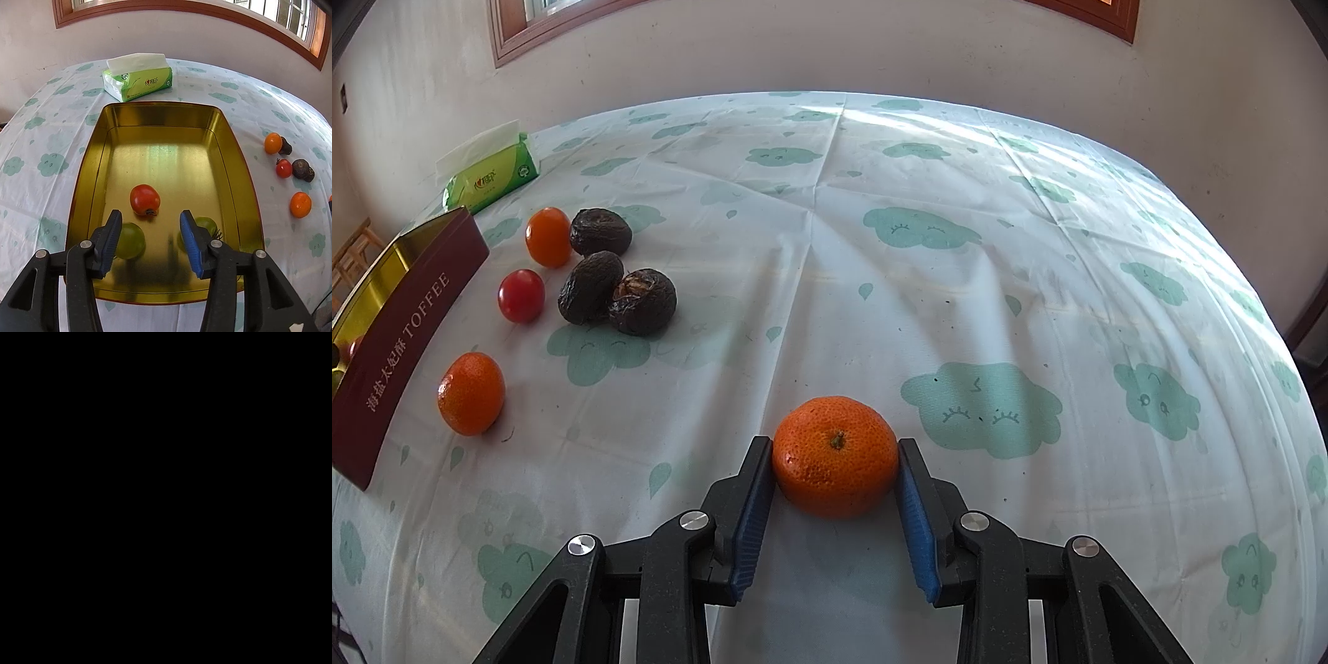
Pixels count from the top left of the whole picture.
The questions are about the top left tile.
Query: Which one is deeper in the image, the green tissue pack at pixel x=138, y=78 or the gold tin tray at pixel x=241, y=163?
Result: It's the green tissue pack.
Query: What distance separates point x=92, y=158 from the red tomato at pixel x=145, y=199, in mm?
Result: It comes to 80 mm.
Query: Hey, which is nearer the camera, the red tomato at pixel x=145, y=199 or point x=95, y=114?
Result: The red tomato at pixel x=145, y=199 is closer to the camera.
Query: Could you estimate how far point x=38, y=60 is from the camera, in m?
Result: The depth is 0.585 m.
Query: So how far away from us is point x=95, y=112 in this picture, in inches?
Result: The depth is 10.7 in.
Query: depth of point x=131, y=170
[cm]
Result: About 20.3 cm from the camera.
